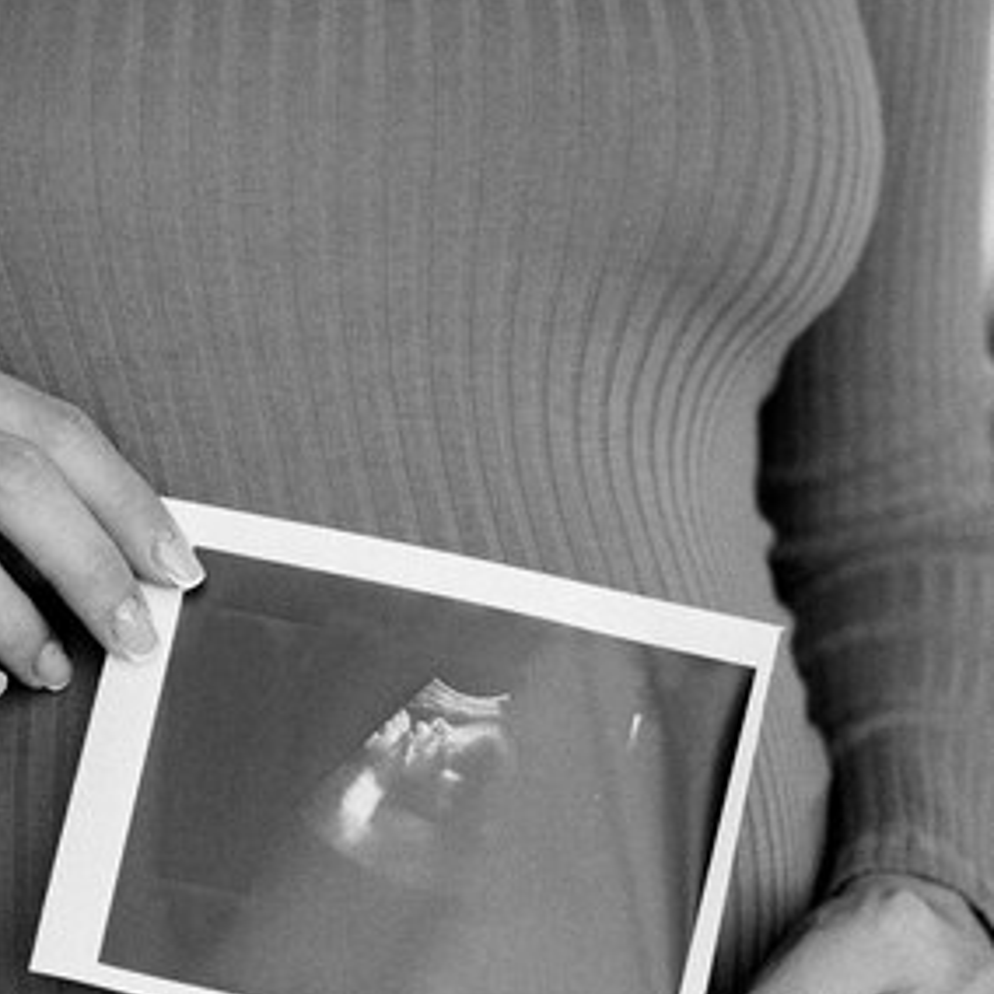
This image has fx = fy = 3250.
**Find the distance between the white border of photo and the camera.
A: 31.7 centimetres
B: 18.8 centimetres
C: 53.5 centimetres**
C

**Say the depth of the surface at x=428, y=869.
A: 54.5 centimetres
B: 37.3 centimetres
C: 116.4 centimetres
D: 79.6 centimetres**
A

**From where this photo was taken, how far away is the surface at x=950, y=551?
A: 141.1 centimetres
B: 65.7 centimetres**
B

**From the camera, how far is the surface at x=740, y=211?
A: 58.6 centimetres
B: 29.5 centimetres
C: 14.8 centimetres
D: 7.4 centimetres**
A

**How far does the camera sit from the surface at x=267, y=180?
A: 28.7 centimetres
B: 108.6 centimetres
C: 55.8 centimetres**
C

